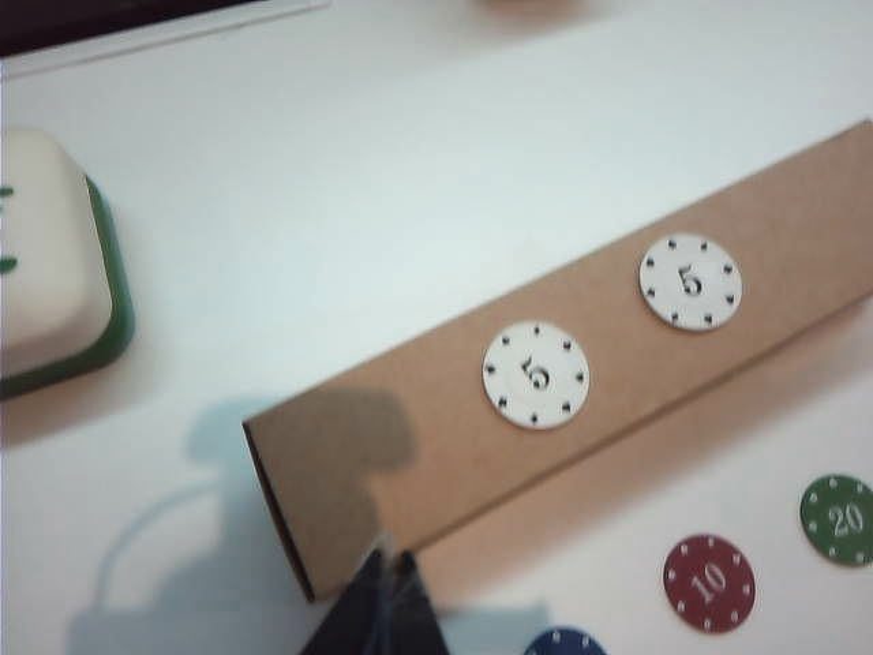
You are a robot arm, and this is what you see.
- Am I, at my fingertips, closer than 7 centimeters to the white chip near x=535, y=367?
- No
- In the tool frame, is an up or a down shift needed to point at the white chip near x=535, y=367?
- Down
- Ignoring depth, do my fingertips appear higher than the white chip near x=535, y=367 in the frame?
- No
